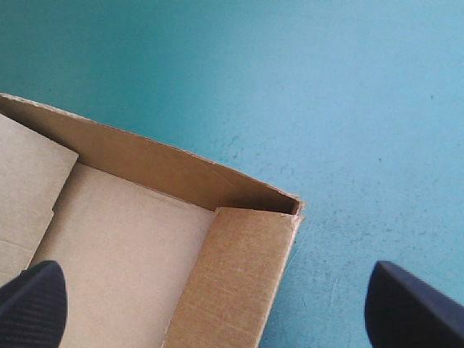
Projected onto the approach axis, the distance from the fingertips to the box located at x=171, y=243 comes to 25.2 centimetres.
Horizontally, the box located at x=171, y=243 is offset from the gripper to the left.
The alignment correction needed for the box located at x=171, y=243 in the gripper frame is 4.0 centimetres left and 12.6 centimetres down.
